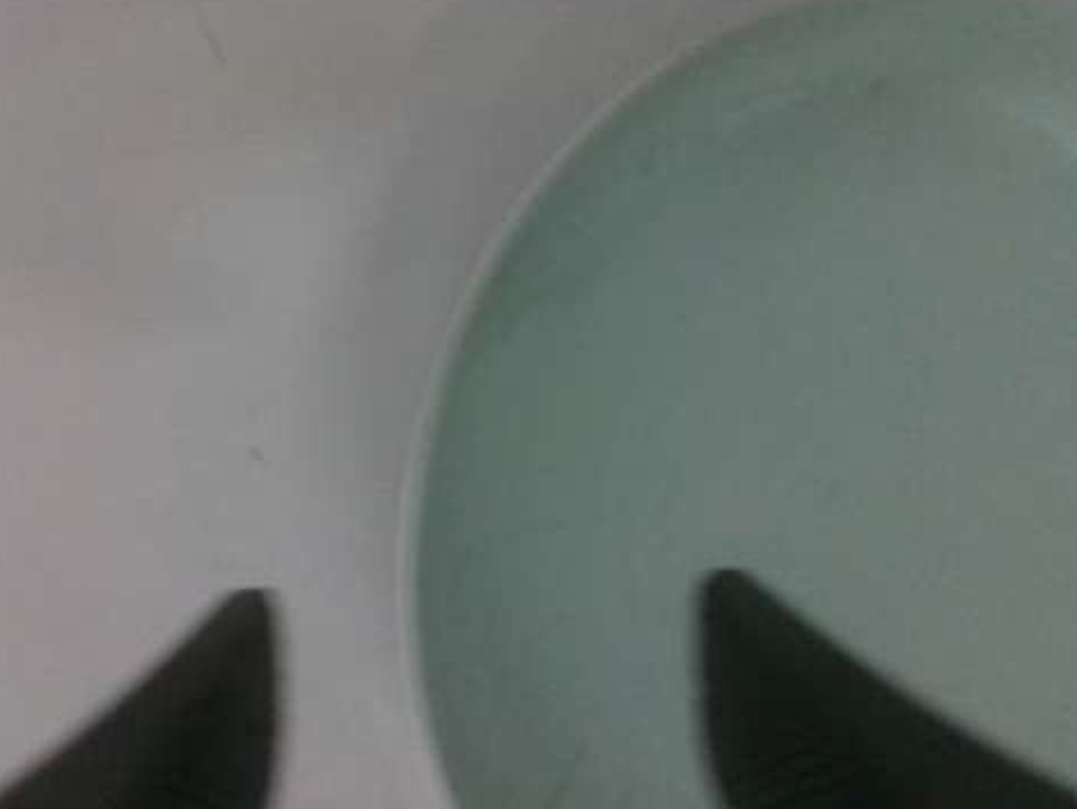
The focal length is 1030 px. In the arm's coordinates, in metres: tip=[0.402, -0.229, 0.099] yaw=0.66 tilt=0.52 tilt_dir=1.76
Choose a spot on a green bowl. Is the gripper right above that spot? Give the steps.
Green bowl: at (810, 328)
Spot straight below the gripper: (409, 596)
Error right in the image ≈ 0.076 m
Error up in the image ≈ 0.045 m
Image right, in the arm's axes = (cos(yaw), sin(yaw)) = (cos(0.66), sin(0.66)) = (0.790, 0.613)
Image up, in the arm's axes = (-sin(yaw), cos(yaw)) = (-0.613, 0.790)
Move = error right × image right + error up × image up = 0.076 × (0.790, 0.613) + 0.045 × (-0.613, 0.790) = (0.032, 0.082) m
New position = tip + move = (0.402, -0.229) + (0.032, 0.082) = (0.434, -0.147) m
Distance to move = √(0.032² + 0.082²) = 0.088 m
Lined up (within 0.02 m)? 0.088 ≥ 0.02, so no
